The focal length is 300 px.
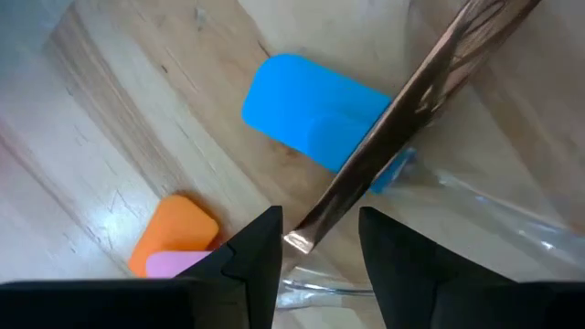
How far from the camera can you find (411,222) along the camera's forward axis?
0.118 m

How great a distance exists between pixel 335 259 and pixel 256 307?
0.071 meters

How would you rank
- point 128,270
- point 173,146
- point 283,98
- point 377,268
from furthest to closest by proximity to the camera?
point 128,270 > point 173,146 > point 283,98 > point 377,268

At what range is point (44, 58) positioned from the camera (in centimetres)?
13.0

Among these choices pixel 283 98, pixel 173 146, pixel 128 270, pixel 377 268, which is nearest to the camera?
pixel 377 268

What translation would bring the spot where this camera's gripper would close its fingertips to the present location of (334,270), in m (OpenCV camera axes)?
(0.007, 0.028, 0.024)

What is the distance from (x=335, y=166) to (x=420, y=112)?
0.035m

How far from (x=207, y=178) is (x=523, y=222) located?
127mm

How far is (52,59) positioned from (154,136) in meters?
0.056

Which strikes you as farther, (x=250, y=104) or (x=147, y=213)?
(x=147, y=213)

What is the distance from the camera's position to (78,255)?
16.8 centimetres

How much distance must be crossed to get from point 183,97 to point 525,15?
121mm

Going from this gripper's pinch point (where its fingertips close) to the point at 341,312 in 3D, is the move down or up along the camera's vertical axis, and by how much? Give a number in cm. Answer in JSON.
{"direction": "down", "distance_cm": 5.0}

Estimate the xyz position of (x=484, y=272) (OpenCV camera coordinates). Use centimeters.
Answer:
(4.0, 2.2, 6.1)

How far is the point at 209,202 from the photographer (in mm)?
136

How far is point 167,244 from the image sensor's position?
0.469ft

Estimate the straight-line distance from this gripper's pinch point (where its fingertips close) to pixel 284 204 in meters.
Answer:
0.023

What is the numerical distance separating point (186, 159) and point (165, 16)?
57 millimetres

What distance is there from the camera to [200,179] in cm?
13.3

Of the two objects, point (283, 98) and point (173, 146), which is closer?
point (283, 98)

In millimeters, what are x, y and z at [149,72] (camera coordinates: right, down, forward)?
(-60, -39, 122)

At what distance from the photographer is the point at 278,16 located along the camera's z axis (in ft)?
0.341

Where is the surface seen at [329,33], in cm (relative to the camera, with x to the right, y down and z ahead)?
(1.2, -4.6, 10.2)

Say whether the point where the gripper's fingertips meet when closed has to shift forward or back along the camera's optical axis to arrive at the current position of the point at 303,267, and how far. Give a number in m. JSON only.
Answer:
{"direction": "forward", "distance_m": 0.027}

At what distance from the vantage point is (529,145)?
0.100 meters

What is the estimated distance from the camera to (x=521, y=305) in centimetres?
4.0

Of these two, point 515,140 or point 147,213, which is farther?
point 147,213
